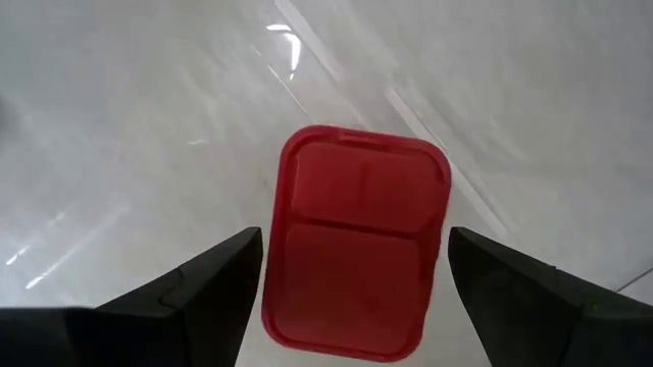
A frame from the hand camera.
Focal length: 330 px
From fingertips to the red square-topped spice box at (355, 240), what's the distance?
1.7 centimeters

